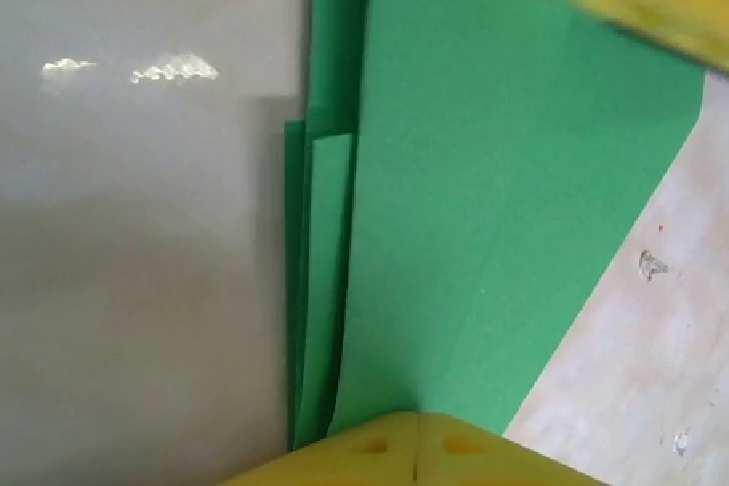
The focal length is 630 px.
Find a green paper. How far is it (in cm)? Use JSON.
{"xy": [332, 153], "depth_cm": 7.5}
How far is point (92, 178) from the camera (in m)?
0.062
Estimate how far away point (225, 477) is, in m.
0.077
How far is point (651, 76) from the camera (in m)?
0.115
